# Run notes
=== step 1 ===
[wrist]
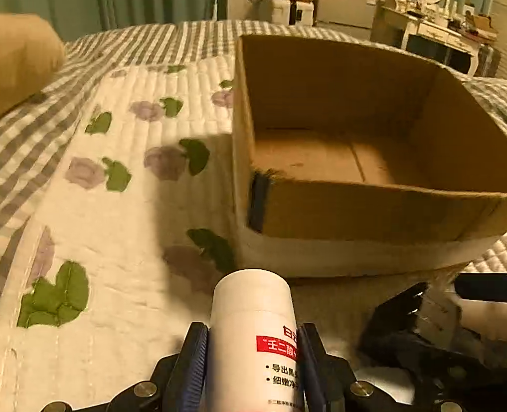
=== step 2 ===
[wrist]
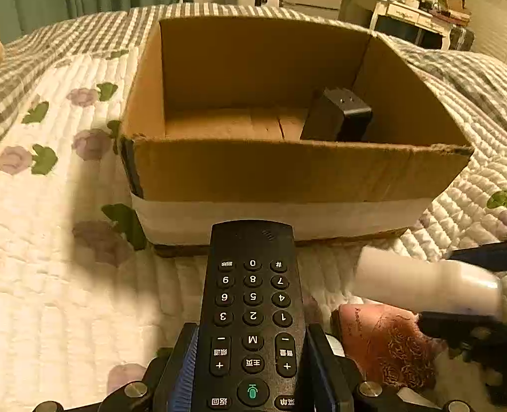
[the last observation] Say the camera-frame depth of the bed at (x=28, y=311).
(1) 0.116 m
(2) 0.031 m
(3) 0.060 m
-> 1
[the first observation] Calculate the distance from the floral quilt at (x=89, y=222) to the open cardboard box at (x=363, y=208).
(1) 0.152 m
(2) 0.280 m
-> 1
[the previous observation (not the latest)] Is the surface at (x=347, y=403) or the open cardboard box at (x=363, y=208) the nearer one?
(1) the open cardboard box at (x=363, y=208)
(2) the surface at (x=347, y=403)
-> 2
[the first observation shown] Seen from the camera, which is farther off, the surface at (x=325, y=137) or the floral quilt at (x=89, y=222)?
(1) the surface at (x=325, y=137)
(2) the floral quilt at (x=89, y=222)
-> 1
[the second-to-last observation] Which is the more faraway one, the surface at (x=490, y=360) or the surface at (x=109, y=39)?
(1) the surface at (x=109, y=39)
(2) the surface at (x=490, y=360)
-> 1
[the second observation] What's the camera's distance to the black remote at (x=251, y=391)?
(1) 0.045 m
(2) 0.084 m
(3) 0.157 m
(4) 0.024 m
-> 2
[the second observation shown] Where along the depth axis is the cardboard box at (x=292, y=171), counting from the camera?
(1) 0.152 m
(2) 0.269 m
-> 1
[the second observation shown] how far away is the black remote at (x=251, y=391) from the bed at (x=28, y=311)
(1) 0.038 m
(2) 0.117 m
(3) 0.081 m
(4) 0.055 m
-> 2
